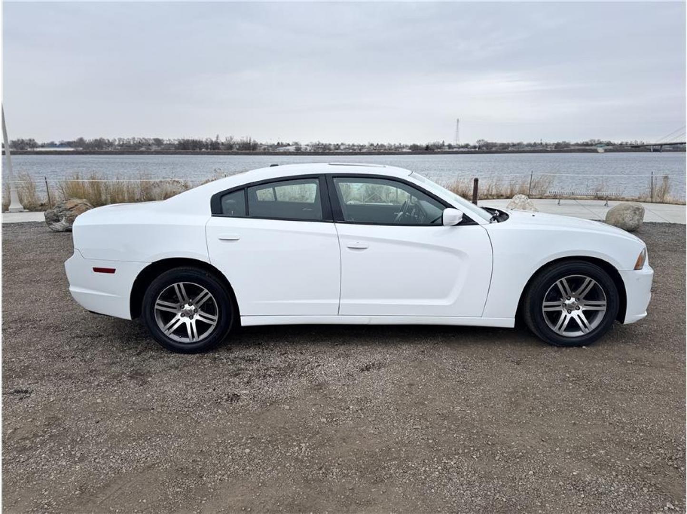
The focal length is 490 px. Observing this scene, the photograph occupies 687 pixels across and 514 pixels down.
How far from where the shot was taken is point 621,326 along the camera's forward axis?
4.80m

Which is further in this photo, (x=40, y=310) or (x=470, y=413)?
(x=40, y=310)

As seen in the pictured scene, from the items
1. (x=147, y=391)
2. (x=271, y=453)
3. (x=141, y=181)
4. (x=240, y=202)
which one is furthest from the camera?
(x=141, y=181)

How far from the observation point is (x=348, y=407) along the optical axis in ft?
10.8

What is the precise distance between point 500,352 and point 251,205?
96.5 inches

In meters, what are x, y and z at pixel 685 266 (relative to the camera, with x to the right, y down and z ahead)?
(5.07, 0.14, 7.25)

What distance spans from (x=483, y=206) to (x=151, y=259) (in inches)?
131

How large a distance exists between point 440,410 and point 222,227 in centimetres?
223

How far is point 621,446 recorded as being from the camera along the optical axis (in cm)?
284

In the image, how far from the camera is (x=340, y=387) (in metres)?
3.55

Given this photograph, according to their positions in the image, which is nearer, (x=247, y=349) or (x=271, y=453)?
(x=271, y=453)

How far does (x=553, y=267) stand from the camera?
13.5 ft

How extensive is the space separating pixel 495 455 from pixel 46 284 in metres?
5.98

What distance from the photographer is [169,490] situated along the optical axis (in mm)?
2473

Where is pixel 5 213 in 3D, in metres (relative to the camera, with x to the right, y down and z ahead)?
(-9.39, -1.21, 13.59)

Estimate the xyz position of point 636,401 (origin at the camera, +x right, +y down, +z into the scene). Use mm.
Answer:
(2000, 989, 3338)

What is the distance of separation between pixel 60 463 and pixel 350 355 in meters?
2.17

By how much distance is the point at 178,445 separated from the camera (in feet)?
9.40

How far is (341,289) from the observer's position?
4.09 m

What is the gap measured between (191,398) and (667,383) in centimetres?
345

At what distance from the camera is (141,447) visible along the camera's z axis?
2854 millimetres

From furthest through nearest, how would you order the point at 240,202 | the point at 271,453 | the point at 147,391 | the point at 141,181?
the point at 141,181
the point at 240,202
the point at 147,391
the point at 271,453

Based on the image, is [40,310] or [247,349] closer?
[247,349]
